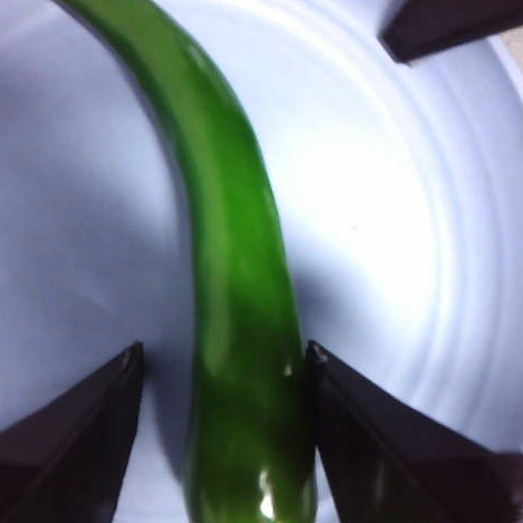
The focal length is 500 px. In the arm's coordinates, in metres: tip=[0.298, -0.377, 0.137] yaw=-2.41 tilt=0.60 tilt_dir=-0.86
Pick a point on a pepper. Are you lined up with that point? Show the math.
Pepper: at (238, 303)
Where the gripper would land if it went straight down: (224, 359)
Error right in the picture: about 0.003 m
Error up in the picture: about 0.012 m
Picture right, in the arm's axes = (cos(yaw), sin(yaw)) = (cos(-2.41), sin(-2.41)) = (-0.744, -0.668)
Picture up, in the arm's axes = (-sin(yaw), cos(yaw)) = (0.668, -0.744)
Move = error right * picture right + error up * picture up = 0.003 * (-0.744, -0.668) + 0.012 * (0.668, -0.744) = (0.006, -0.011) m
Goal = tip + move = (0.298, -0.377) + (0.006, -0.011) = (0.304, -0.388) m
Length of the move = sqrt(0.006^2 + (-0.011)^2) = 0.013 m
Lined up (within 0.02 m)? 0.013 < 0.02, so yes
